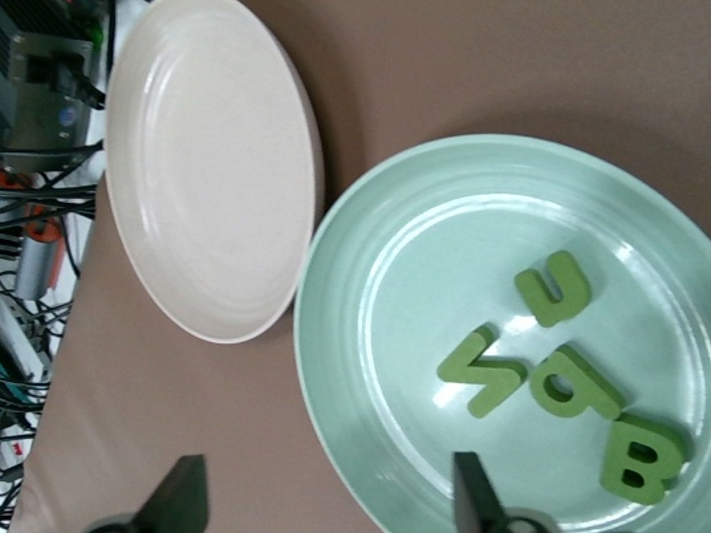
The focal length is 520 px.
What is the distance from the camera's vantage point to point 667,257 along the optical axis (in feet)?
0.542

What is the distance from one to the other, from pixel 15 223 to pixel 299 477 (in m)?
0.357

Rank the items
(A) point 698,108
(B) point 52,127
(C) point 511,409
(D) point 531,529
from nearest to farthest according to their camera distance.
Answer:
1. (D) point 531,529
2. (A) point 698,108
3. (C) point 511,409
4. (B) point 52,127

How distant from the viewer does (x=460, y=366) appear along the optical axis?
0.226 m

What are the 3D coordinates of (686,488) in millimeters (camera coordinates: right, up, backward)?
(116, -78, -174)

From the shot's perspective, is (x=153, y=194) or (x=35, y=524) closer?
(x=153, y=194)

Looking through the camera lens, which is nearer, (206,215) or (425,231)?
(425,231)

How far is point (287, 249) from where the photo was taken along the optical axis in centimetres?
29.0

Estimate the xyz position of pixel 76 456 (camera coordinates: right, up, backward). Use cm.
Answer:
(-31.9, -21.8, -58.1)

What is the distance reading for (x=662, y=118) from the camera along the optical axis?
0.171m

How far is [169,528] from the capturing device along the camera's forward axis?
0.400ft

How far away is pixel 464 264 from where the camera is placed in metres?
0.220

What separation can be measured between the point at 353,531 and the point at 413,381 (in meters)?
0.124

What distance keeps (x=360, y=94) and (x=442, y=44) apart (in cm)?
4.7

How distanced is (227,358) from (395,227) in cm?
18.1

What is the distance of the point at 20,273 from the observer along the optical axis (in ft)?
1.707

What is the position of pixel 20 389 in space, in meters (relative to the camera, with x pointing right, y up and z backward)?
(-0.432, -0.159, -0.659)

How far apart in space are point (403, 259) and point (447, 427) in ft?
0.273

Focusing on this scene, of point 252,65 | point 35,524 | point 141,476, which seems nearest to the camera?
point 252,65

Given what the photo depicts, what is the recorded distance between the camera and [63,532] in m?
0.672

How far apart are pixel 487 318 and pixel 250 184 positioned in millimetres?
159

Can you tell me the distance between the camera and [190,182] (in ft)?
1.098

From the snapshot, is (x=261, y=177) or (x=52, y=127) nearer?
(x=261, y=177)
